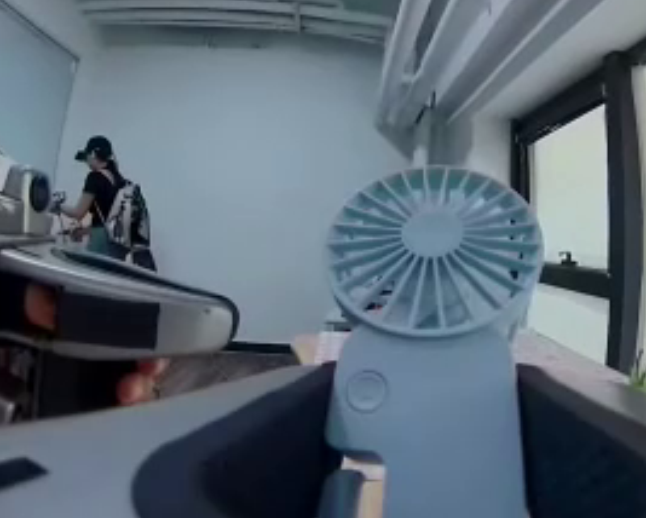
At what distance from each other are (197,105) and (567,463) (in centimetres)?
361.4

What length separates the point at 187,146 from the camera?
10.489 ft

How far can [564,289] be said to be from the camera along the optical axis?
1477 mm

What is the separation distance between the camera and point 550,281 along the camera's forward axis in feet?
5.299

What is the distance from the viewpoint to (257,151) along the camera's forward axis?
10.298 ft

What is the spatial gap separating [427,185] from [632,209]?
132.9 centimetres

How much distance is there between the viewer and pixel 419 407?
0.279 ft

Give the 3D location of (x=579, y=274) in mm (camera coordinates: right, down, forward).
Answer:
(1090, 107, 1342)

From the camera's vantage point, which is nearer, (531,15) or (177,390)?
(531,15)

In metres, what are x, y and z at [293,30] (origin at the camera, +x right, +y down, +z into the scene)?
(-0.338, -1.913, 2.813)

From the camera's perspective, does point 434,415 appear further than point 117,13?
No

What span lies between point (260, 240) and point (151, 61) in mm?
2014

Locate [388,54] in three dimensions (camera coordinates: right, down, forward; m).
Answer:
(0.319, -1.131, 1.815)

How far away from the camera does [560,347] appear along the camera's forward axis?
94.1cm

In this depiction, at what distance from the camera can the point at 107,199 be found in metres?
2.526

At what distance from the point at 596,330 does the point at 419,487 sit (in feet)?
5.317

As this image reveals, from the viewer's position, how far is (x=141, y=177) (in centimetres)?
325.1

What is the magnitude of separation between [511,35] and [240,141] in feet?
7.899

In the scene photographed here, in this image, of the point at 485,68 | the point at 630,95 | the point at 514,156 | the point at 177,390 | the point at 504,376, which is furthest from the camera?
the point at 177,390

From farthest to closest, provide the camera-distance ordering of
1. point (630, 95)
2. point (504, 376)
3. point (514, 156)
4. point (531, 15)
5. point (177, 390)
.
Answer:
point (177, 390) > point (514, 156) > point (531, 15) > point (630, 95) > point (504, 376)

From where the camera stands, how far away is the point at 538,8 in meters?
1.067

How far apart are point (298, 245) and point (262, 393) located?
3086mm
